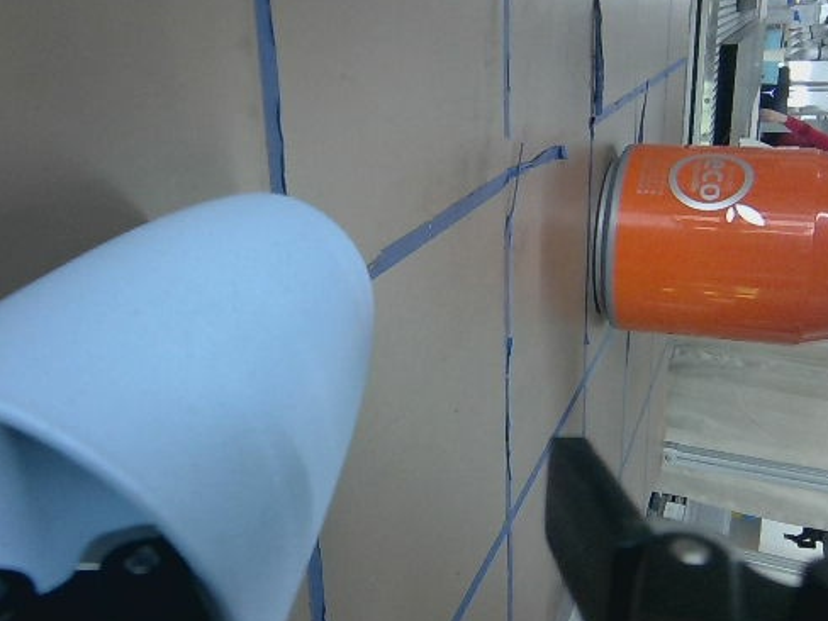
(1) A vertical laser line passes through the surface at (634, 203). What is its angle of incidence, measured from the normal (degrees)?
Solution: 88
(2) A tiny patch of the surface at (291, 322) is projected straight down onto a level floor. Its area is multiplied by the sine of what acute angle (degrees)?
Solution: 59
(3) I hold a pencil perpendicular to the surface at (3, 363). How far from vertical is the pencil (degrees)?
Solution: 77
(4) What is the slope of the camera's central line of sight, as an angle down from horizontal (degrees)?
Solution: 23
